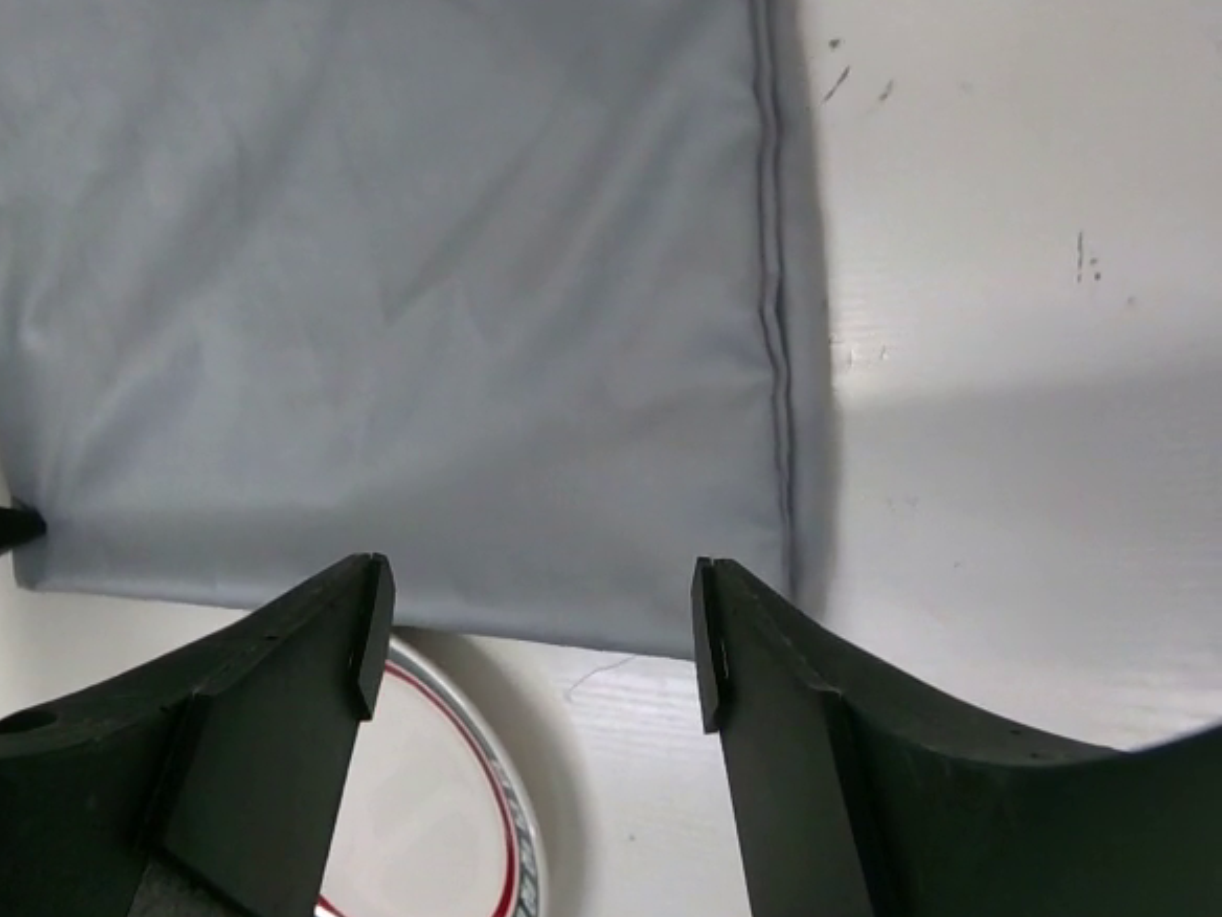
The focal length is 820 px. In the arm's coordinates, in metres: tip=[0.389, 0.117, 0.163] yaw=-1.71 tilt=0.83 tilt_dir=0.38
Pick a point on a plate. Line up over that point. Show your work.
Plate: at (434, 871)
Going straight down, the gripper lands at: (765, 461)
Offset right in the picture: about -0.149 m
Offset up in the picture: about -0.209 m
Picture right, in the arm's axes = (cos(yaw), sin(yaw)) = (cos(-1.71), sin(-1.71)) = (-0.139, -0.990)
Picture up, in the arm's axes = (-sin(yaw), cos(yaw)) = (0.990, -0.139)
Move = offset right * picture right + offset up * picture up = -0.149 * (-0.139, -0.990) + (-0.209) * (0.990, -0.139) = (-0.186, 0.177) m
New position = tip + move = (0.389, 0.117) + (-0.186, 0.177) = (0.203, 0.294) m
Distance to move = sqrt((-0.186)^2 + 0.177^2) = 0.257 m
Lined up to begin with (within 0.02 m)? 0.257 >= 0.02, so no
